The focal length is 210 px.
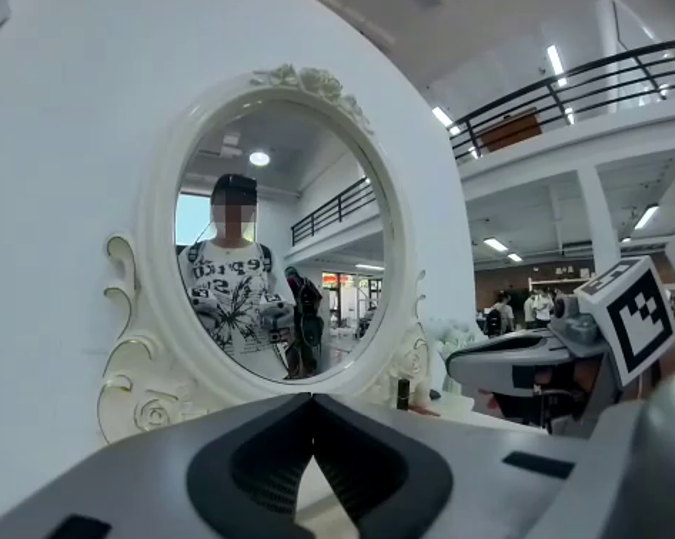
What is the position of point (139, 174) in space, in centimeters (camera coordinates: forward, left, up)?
(21.7, 26.9, 14.1)

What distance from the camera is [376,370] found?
0.394 m

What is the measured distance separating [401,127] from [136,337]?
34.20 inches

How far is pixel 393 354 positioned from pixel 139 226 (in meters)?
0.494

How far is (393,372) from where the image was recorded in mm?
437

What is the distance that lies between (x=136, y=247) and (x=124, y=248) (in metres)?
0.016

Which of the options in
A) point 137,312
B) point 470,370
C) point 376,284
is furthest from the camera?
point 376,284

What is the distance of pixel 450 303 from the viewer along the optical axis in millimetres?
698

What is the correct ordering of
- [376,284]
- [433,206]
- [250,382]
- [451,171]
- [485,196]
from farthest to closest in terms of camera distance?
1. [485,196]
2. [451,171]
3. [433,206]
4. [376,284]
5. [250,382]

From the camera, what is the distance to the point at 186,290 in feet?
0.817

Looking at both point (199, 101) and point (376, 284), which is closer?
point (199, 101)

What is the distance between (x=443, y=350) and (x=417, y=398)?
158 mm

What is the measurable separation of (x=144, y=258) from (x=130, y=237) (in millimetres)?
35

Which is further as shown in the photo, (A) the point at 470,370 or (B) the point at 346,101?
(B) the point at 346,101

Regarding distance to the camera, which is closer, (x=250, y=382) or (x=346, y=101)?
(x=250, y=382)

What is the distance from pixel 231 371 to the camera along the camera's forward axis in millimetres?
248

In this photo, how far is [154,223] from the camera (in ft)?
0.720

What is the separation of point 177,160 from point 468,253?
1.076 metres

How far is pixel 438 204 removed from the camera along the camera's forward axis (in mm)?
740

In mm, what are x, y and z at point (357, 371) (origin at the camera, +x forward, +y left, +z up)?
(375, -40, -189)

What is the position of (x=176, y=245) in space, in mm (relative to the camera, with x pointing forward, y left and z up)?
(251, 221, 37)

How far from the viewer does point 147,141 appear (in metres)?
0.229

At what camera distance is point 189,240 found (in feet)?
0.888
